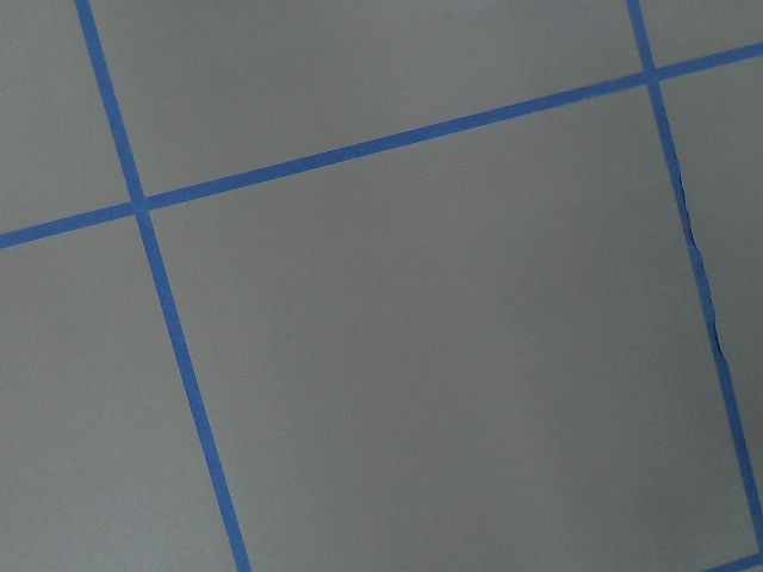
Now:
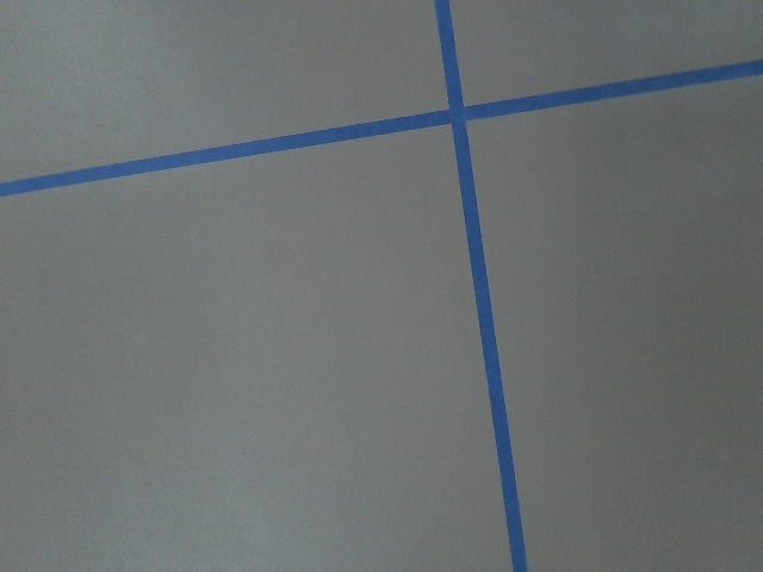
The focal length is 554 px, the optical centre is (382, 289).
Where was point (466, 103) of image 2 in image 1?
[147, 193]
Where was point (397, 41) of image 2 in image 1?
[71, 140]
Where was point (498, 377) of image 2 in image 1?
[214, 445]
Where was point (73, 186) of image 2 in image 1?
out of view
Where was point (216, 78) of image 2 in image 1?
out of view
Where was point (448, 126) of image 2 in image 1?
[131, 218]
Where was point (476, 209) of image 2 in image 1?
[171, 292]
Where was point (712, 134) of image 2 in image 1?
[375, 201]
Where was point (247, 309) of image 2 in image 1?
out of view
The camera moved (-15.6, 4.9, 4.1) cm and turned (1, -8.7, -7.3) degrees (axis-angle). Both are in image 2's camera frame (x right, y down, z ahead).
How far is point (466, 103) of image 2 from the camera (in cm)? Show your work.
Same point in image 1: (147, 193)
Lens distortion: small
Without the rotation = (147, 193) rotated by (-1, 8.7, 7.3) degrees = (254, 185)
Shift in x = 254 - 466 = -212 px
Pixels from centre = 254 - 382 = -128 px
Depth = (focal length * move right - pixels from centre * move ahead) / shift = (554 * (-15.6) - (-128) * 4.1) / (-212) = (-8642.4 - (-524.8)) / (-212) = -8117.6 / (-212) = 38.3 cm
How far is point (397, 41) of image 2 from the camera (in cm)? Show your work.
Same point in image 1: (71, 140)
Lens distortion: small
Without the rotation = (71, 140) rotated by (-1, 8.7, 7.3) degrees = (193, 129)
Shift in x = 193 - 397 = -204 px
Pixels from centre = 193 - 382 = -189 px
Depth = (focal length * move right - pixels from centre * move ahead) / shift = (554 * (-15.6) - (-189) * 4.1) / (-204) = (-8642.4 - (-774.9)) / (-204) = -7867.5 / (-204) = 38.6 cm
